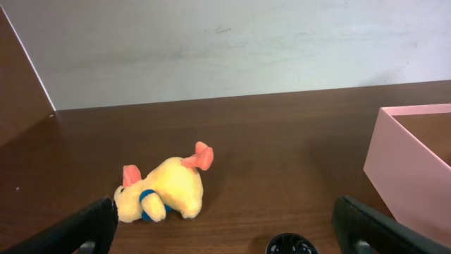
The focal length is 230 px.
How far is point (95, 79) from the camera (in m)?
0.612
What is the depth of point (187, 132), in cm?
48.3
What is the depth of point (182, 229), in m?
0.281
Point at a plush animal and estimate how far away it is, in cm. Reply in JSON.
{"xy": [170, 190], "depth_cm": 28.3}
